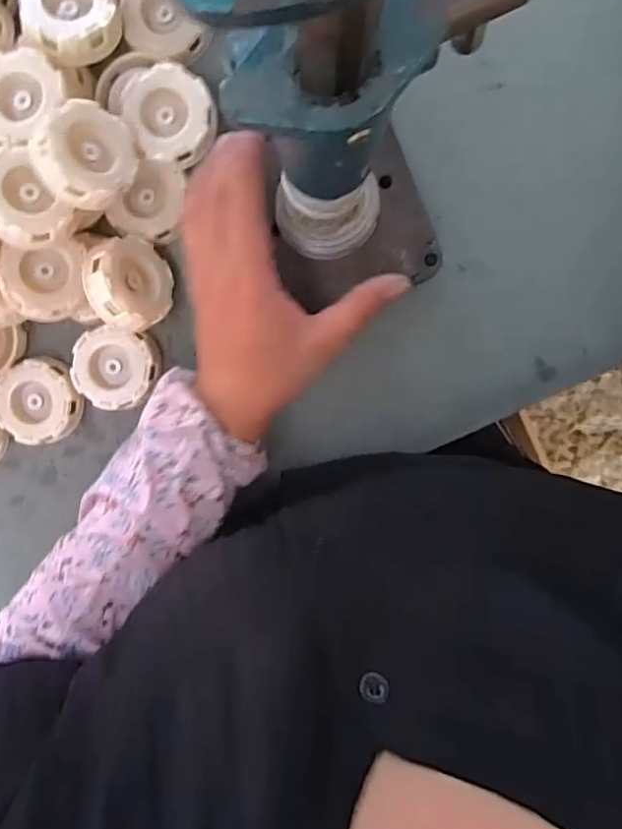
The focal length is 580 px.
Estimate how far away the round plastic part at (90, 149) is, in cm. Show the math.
Endpoints: (48, 116), (120, 195)
Actual size ≈ 6.5 cm
Size in the image = √((120 - 48)² + (195 - 116)²) = 107 px
Depth = focal length × actual size / size in the image = 580 × 6.5 / 107 = 35.2 cm
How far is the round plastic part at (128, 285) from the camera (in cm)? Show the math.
Endpoints: (129, 236), (129, 332)
Actual size ≈ 6.5 cm
Size in the image = 332 - 236 = 96 px
Depth = focal length × actual size / size in the image = 580 × 6.5 / 96 = 39.3 cm
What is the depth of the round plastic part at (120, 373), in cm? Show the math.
Endpoints: (69, 370), (160, 369)
Actual size ≈ 6.6 cm
Size in the image = √((160 - 69)² + (370 - 369)²) = 91 px
Depth = focal length × actual size / size in the image = 580 × 6.6 / 91 = 42.1 cm
